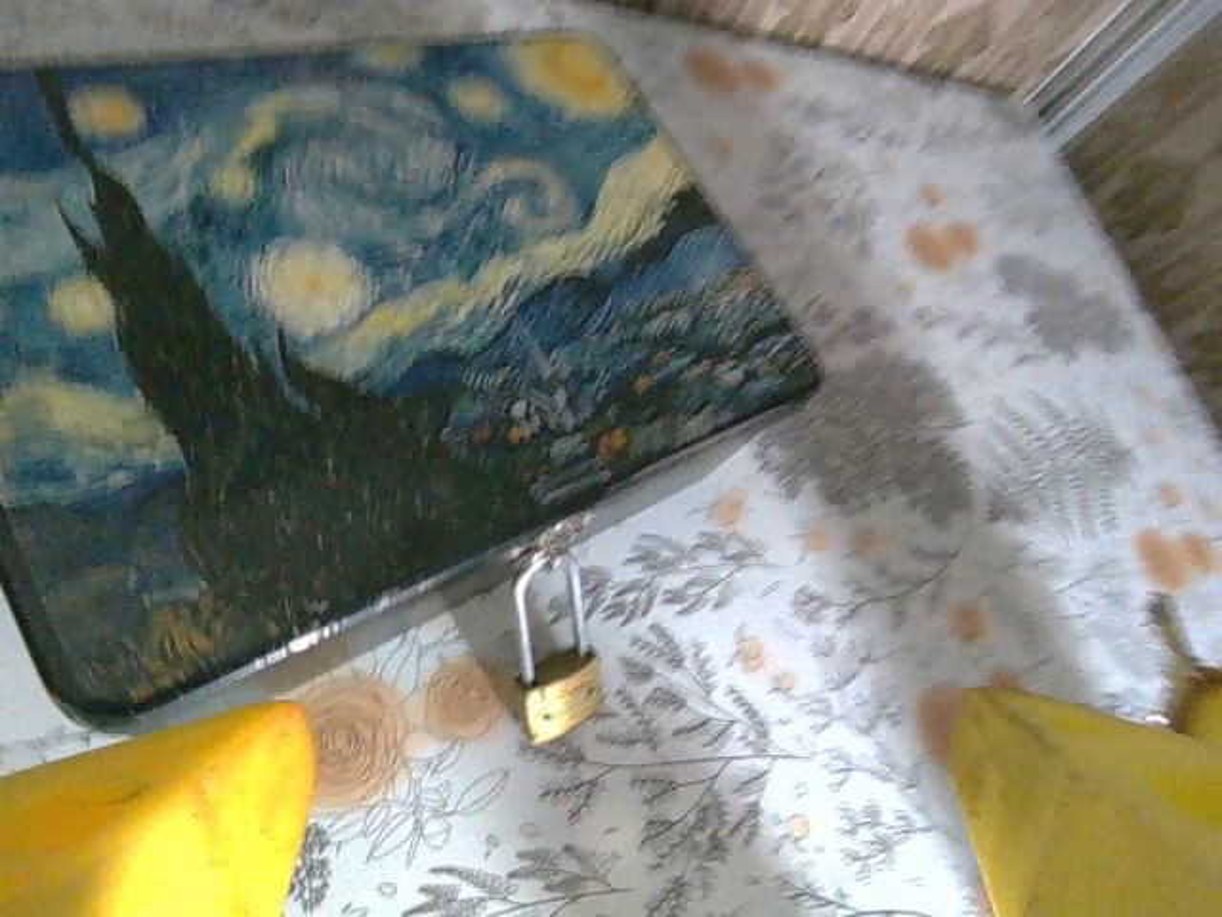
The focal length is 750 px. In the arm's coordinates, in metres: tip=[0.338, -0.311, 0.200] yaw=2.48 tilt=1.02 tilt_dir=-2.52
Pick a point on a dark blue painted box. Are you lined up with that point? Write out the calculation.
Dark blue painted box: pixel (344, 325)
Spot straight below the gripper: (400, 816)
Offset right in the picture ≈ -0.045 m
Offset up in the picture ≈ 0.118 m
Picture right, in the arm's axes = (cos(yaw), sin(yaw)) = (cos(2.48), sin(2.48)) = (-0.789, 0.614)
Picture up, in the arm's axes = (-sin(yaw), cos(yaw)) = (-0.614, -0.789)
Move = offset right × picture right + offset up × picture up = -0.045 × (-0.789, 0.614) + 0.118 × (-0.614, -0.789) = (-0.037, -0.121) m
Target = tip + move = (0.338, -0.311) + (-0.037, -0.121) = (0.301, -0.432) m
Length of the move = √((-0.037)² + (-0.121)²) = 0.127 m
Lined up (within 0.02 m)? 0.127 ≥ 0.02, so no
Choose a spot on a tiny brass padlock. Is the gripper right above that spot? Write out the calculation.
Tiny brass padlock: pixel (550, 684)
Spot straight below the gripper: (400, 816)
Offset right in the picture ≈ 0.040 m
Offset up in the picture ≈ 0.040 m
Picture right, in the arm's axes = (cos(yaw), sin(yaw)) = (cos(2.48), sin(2.48)) = (-0.789, 0.614)
Picture up, in the arm's axes = (-sin(yaw), cos(yaw)) = (-0.614, -0.789)
Move = offset right × picture right + offset up × picture up = 0.040 × (-0.789, 0.614) + 0.040 × (-0.614, -0.789) = (-0.056, -0.007) m
Target = tip + move = (0.338, -0.311) + (-0.056, -0.007) = (0.282, -0.318) m
Length of the move = √((-0.056)² + (-0.007)²) = 0.056 m
Lined up (within 0.02 m)? 0.056 ≥ 0.02, so no
